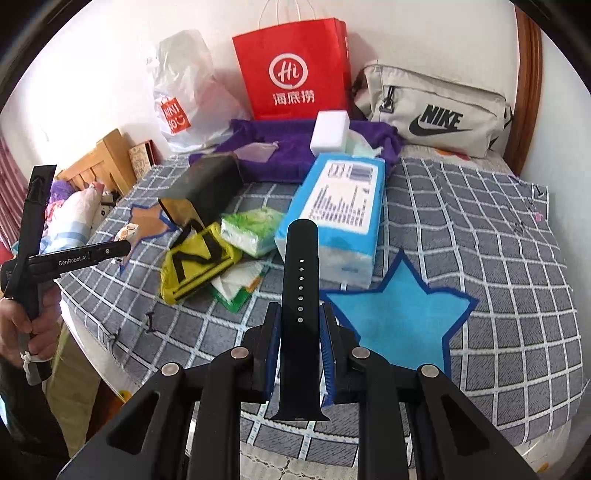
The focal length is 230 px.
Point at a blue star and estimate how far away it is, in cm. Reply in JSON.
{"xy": [399, 314], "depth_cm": 19.0}
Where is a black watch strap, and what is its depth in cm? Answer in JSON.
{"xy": [300, 280], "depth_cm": 12.5}
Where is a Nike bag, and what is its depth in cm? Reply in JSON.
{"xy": [436, 114], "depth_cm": 33.2}
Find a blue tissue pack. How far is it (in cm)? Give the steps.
Location: (340, 214)
Edge pixels: (287, 211), (379, 224)
Size in pixels = √((379 − 287)² + (224 − 211)²) = 93 px
True size ≈ 8.8 cm
Depth = focal length × true size / size in pixels = 230 × 8.8 / 93 = 21.8 cm
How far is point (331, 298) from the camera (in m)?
0.213
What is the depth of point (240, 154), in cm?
39.5
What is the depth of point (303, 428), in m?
0.141
